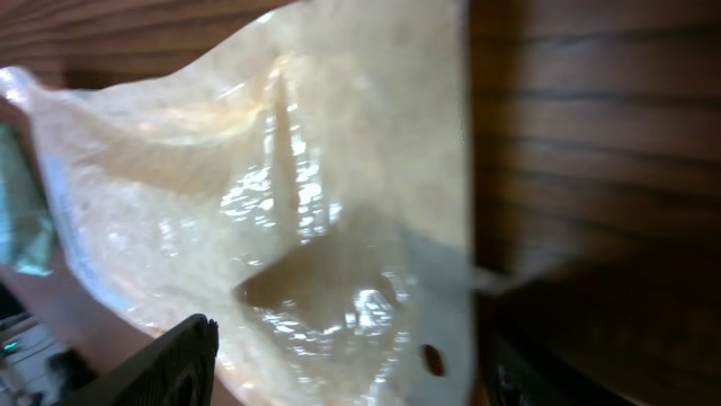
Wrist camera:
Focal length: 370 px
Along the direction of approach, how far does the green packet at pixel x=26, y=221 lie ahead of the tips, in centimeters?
Something like 18.4 cm.
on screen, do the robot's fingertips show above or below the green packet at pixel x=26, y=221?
In the picture, the robot's fingertips are below the green packet at pixel x=26, y=221.
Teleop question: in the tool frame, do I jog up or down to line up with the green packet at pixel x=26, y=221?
Go down.
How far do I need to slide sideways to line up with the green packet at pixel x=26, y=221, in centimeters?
26.7 cm to the left, approximately.
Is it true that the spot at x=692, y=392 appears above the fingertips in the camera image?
No.
